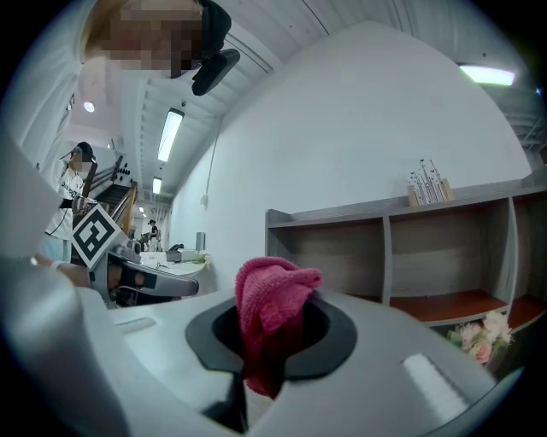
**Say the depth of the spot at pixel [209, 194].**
1194 millimeters

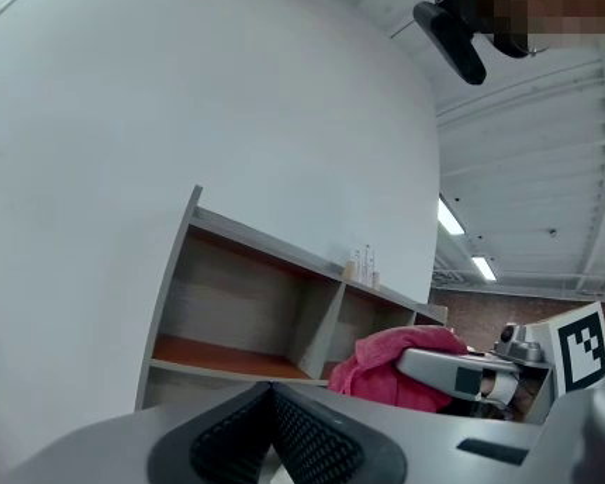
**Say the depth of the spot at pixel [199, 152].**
427 millimeters

